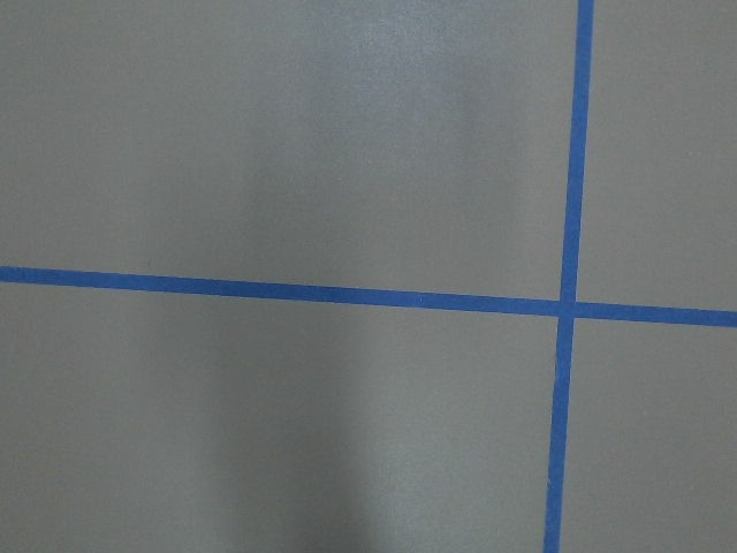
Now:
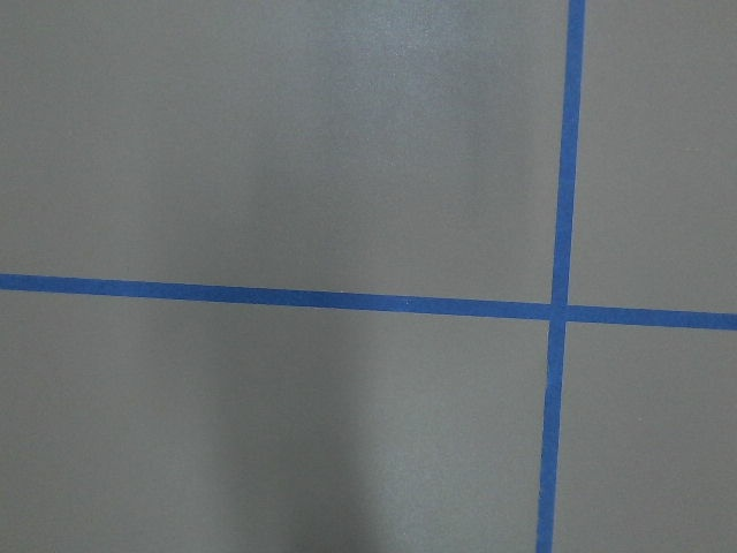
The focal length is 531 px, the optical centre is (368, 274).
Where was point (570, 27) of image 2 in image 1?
[579, 34]
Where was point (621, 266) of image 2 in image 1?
[627, 265]
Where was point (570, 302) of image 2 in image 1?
[579, 299]
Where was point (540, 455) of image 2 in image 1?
[549, 448]
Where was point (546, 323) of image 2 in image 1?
[555, 319]
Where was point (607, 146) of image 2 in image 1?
[614, 149]
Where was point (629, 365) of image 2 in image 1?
[635, 361]
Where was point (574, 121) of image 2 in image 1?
[582, 124]
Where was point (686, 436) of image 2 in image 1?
[690, 429]
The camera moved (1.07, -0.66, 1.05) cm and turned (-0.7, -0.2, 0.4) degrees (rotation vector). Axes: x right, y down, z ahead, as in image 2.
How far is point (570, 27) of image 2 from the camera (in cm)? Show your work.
Same point in image 1: (579, 34)
Lens distortion: small
Corrected for the turn = (579, 34) rotated by (0.7, 0.2, -0.4) degrees = (581, 24)
Shift in x = 581 - 570 = 11 px
Pixels from centre = 581 - 368 = 213 px
Depth = (focal length * move right - pixels from centre * move ahead) / shift = (531 * 1.07 - 213 * 1.05) / 11 = (568.17 - 223.65) / 11 = 344.52 / 11 = 31.3 cm
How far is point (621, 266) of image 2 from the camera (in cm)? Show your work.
Same point in image 1: (627, 265)
Lens distortion: small
Corrected for the turn = (627, 265) rotated by (0.7, 0.2, -0.4) degrees = (629, 257)
Shift in y = 257 - 266 = -9 px, too small to triangulate
Depth by eye: about 32.4 cm
